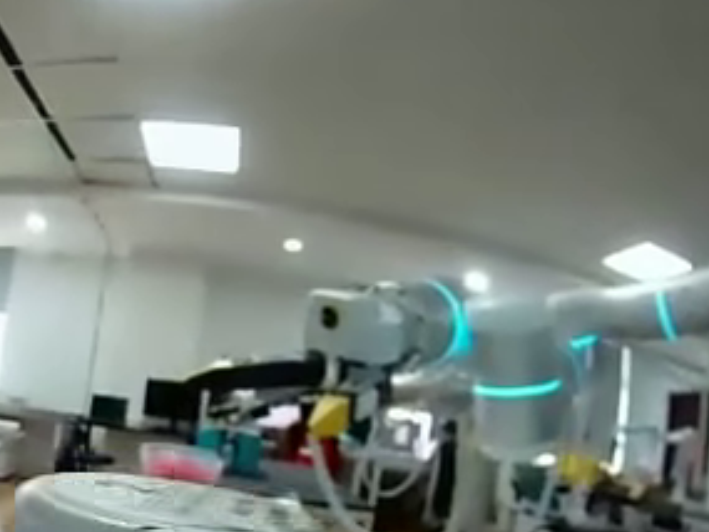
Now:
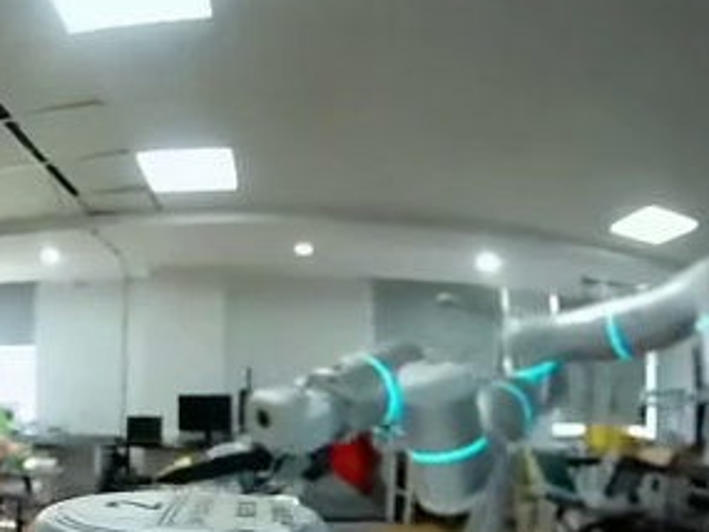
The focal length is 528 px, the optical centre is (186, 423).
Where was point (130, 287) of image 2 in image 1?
[111, 265]
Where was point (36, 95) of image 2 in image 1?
[51, 44]
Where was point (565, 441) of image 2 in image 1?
[540, 464]
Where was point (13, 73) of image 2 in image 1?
[32, 18]
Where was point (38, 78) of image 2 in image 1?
[56, 26]
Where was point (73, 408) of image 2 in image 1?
[37, 382]
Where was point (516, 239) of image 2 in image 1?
[506, 260]
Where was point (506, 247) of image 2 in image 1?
[496, 267]
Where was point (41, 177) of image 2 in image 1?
[40, 135]
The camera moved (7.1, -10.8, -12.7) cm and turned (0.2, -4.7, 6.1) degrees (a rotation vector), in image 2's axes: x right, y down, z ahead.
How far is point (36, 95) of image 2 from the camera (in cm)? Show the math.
In image 1: (51, 44)
Lens distortion: too large to triangulate
Depth: about 218.5 cm
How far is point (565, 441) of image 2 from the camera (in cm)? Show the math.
In image 1: (540, 464)
Lens distortion: too large to triangulate
Depth: about 400.7 cm
